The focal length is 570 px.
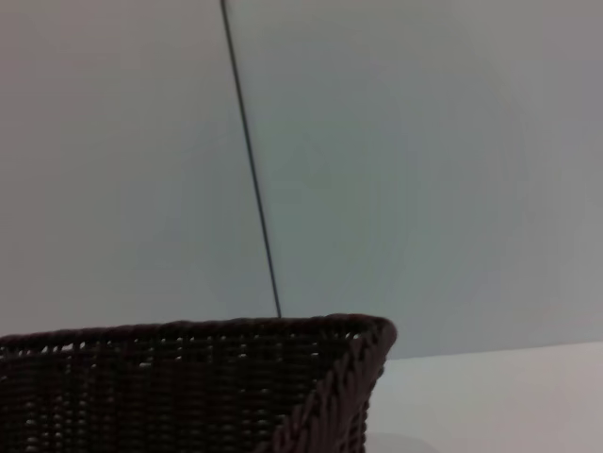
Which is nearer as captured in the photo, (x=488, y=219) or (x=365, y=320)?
(x=365, y=320)

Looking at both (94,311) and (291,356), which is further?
(94,311)

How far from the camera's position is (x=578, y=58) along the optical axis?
461 mm

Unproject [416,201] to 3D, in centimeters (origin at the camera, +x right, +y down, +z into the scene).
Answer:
(9.8, -2.4, 51.3)

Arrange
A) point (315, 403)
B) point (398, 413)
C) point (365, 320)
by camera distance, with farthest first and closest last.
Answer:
1. point (398, 413)
2. point (365, 320)
3. point (315, 403)

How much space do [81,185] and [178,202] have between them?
100 mm

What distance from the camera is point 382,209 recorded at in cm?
52.1

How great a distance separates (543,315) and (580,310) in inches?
1.23

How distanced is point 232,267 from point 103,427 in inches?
8.19

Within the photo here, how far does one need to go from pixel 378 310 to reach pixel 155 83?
296 millimetres

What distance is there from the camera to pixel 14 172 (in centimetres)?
57.4

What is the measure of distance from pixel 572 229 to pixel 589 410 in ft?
0.509

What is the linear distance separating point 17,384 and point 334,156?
1.009 ft

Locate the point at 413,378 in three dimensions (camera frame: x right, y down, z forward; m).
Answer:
(0.093, 0.133, 0.506)

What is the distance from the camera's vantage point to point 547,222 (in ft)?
1.630

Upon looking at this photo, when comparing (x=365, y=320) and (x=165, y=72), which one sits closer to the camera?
(x=365, y=320)

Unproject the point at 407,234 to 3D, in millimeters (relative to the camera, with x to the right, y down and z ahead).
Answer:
(91, 6, 522)

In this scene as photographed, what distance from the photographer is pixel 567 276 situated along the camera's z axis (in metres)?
0.504

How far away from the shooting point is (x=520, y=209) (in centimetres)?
49.9

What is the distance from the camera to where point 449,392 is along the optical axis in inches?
18.52

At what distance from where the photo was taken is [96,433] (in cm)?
38.0

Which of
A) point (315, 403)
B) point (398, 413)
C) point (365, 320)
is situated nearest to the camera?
point (315, 403)

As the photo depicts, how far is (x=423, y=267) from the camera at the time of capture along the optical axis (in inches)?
20.74
